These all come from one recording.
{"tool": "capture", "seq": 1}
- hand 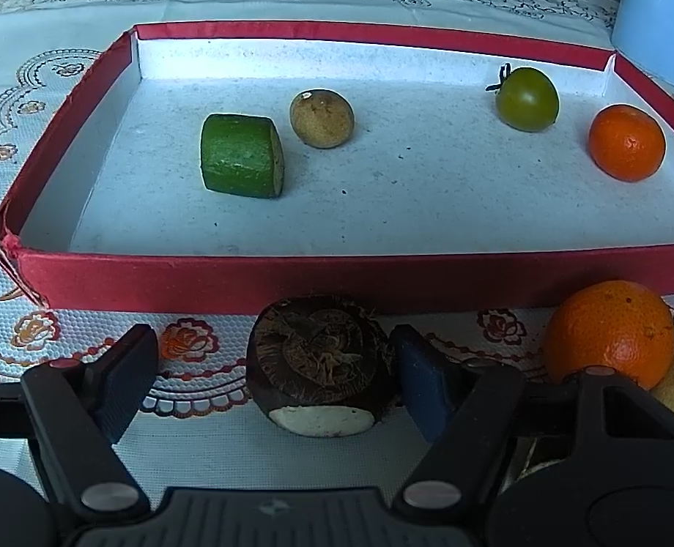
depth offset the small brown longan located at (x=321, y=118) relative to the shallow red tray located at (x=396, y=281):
2.8 inches
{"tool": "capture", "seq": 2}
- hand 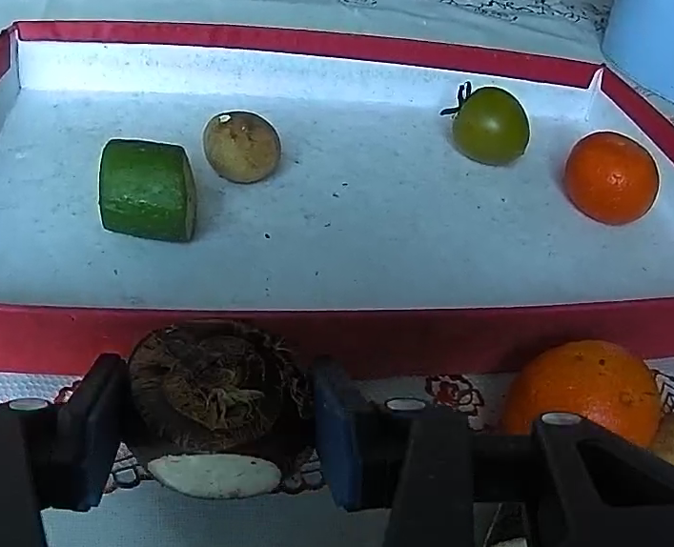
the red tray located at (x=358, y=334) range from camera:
7.4 inches
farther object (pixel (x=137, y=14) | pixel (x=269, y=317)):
pixel (x=137, y=14)
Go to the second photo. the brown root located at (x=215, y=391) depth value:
5.2 inches
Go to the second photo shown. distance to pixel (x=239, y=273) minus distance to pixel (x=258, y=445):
4.2 inches
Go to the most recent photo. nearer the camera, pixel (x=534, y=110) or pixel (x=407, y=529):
pixel (x=407, y=529)
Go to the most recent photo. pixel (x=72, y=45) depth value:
11.9 inches
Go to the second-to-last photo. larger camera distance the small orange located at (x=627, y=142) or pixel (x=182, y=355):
the small orange located at (x=627, y=142)
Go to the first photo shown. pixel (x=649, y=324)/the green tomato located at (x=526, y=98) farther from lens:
the green tomato located at (x=526, y=98)
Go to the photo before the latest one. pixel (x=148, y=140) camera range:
9.7 inches
